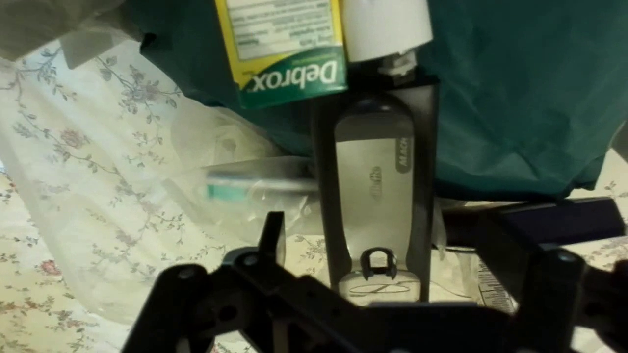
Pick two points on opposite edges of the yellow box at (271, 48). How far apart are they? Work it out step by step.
Actual size ~ 4.4 cm
Opposite edges: (227, 55), (344, 39)
Size in pixels = sqrt((344 - 227)**2 + (55 - 39)**2) = 118 px
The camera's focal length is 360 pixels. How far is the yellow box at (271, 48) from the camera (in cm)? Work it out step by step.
Distance from the camera = focal length * actual size / size in pixels = 360 * 4.4 / 118 = 13.4 cm
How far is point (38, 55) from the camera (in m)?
0.375
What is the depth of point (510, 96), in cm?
15.5
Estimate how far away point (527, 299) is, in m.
0.089
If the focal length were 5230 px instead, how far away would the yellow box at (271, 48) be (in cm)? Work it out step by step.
Distance from the camera = focal length * actual size / size in pixels = 5230 * 4.4 / 118 = 195.0 cm
